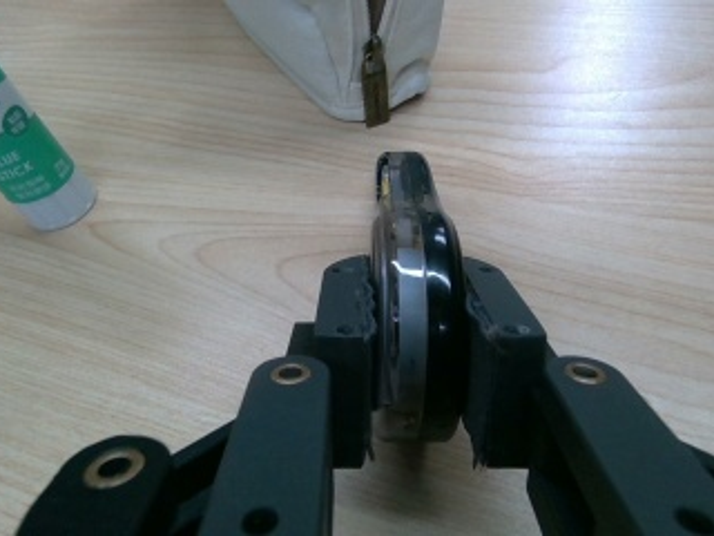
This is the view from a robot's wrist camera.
Is the surface at (266, 329) farther from the camera than the surface at (454, 264), or is it the other way around?
Answer: the surface at (266, 329)
Which is the more distant of the surface at (683, 345) and the surface at (699, 43)?
Answer: the surface at (699, 43)
Less than 8 centimetres between the lens and the surface at (590, 141)? Yes or no?
Answer: no
distance camera the surface at (612, 412)
Answer: 6.2 centimetres
the surface at (409, 492) further than 4.5 centimetres from cam
Yes or no?
Answer: yes
Give an estimate of the distance between the surface at (699, 43) and the surface at (454, 264).
Answer: 18.3 centimetres
Straight-line distance, the surface at (683, 345) to the surface at (409, 492)?
Answer: 7.8 centimetres
